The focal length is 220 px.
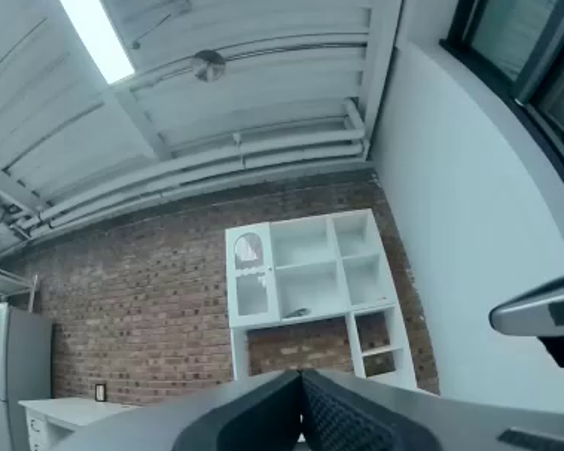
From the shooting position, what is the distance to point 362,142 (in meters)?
1.824

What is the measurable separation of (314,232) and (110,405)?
6.945 ft

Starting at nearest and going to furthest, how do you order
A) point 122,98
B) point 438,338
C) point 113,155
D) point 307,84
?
1. point 438,338
2. point 122,98
3. point 307,84
4. point 113,155

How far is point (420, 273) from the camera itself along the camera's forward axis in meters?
1.455

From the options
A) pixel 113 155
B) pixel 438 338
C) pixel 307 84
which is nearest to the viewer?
pixel 438 338

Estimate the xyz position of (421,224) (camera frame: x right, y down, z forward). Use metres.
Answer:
(0.982, -0.037, 1.425)

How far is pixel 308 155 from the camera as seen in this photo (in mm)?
1847

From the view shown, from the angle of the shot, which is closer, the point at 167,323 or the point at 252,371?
the point at 252,371

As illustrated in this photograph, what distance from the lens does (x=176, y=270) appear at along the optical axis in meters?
1.770

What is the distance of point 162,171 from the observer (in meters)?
1.755

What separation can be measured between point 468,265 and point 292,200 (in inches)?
56.04

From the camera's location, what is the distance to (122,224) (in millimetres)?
2098

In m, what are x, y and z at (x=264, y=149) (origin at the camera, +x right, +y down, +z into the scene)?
(-0.141, -0.591, 1.746)

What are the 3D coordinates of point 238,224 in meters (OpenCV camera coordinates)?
(-0.368, -0.017, 1.919)

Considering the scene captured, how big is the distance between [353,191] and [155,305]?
195.9 cm

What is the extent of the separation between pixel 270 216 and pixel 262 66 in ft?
3.883

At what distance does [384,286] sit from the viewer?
51.91 inches

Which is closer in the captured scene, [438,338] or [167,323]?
[438,338]

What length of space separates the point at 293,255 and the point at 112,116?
6.212 feet

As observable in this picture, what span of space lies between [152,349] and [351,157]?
230.5cm

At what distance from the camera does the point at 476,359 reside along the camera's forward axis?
0.849 metres

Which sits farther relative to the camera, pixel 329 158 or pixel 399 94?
pixel 329 158

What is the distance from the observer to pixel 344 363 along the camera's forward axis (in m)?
1.285
